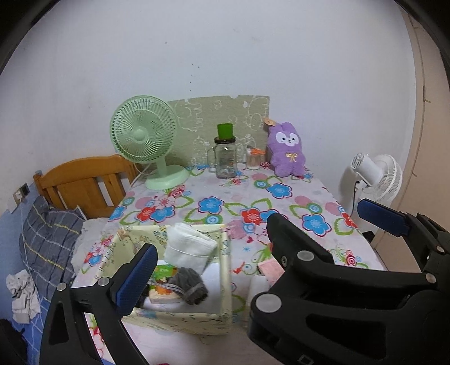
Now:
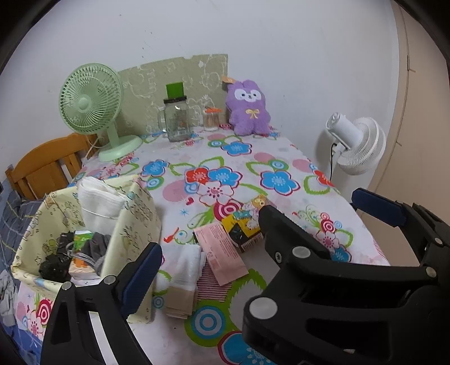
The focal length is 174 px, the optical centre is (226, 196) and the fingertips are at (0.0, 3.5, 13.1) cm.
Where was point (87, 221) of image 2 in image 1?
[172, 256]
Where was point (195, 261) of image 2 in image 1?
[264, 288]
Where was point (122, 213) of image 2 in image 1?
[225, 258]
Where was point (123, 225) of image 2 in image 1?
[228, 267]
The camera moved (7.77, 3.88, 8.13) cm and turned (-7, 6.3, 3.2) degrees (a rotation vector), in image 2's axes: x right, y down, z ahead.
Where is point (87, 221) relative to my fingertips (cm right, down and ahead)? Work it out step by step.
Same point in image 1: (172, 256)
Lens distortion: too large to triangulate
Depth ~ 18.1 cm
Right of the camera ~ -19.3 cm
Down from the camera ~ 3.4 cm
From the fingertips = (right, down, depth) - fingertips = (-19.3, 3.4, 18.1) - (0.0, 3.5, 13.1) = (-19.3, -0.1, 5.0) cm
Would closing now pinch that exact spot? no
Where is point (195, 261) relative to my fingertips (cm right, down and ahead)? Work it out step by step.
Same point in image 1: (264, 288)
Lens distortion: too large to triangulate
Depth ~ 19.5 cm
Right of the camera ~ -3.8 cm
Down from the camera ~ 7.8 cm
From the fingertips = (right, down, depth) - fingertips = (-3.8, 7.8, 19.5) - (0.0, 3.5, 13.1) = (-3.8, 4.3, 6.4) cm
Would closing now pinch that exact spot? no
